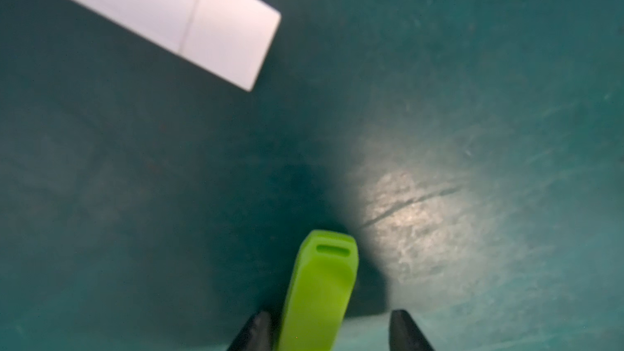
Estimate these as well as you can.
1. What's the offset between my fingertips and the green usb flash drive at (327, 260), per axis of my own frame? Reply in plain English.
Shift 2 mm left, 25 mm up and 5 mm back.
